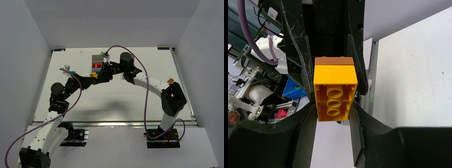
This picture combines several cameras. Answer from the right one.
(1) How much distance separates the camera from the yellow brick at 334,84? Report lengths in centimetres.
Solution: 10.0 cm.
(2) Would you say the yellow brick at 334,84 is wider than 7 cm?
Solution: No.
